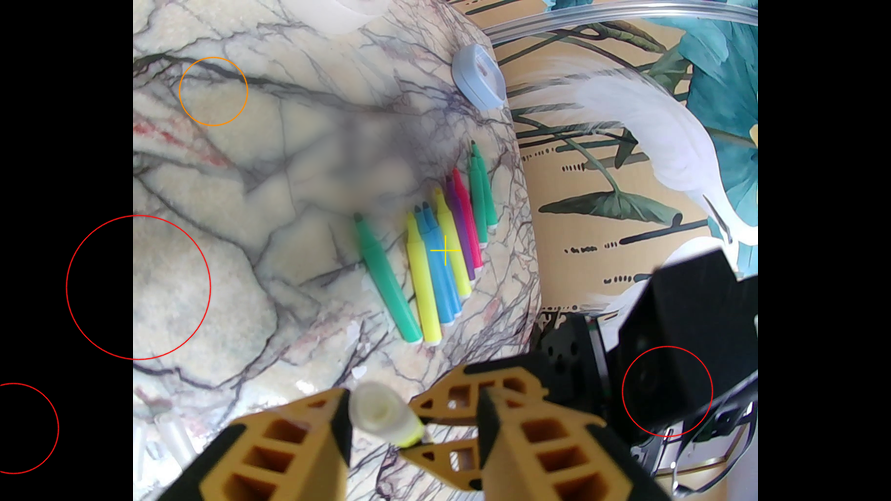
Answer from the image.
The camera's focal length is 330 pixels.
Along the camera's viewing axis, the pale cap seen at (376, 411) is nine centimetres out.
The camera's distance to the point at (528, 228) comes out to sixty-four centimetres.
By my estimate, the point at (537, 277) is sixty-eight centimetres from the camera.
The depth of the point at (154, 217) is twelve centimetres.
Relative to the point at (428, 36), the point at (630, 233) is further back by twenty-six centimetres.
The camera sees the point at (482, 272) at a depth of forty-two centimetres.
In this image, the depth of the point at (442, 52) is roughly thirty-nine centimetres.
